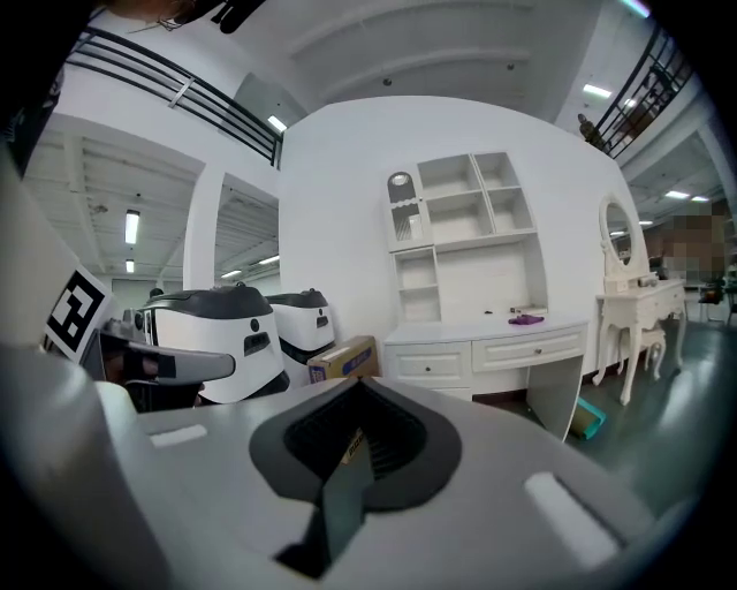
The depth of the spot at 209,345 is 17.2 in.
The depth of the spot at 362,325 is 56.4 in.
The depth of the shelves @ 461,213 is 46.1 in.
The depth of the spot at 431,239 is 40.6 in.
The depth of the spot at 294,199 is 70.1 in.
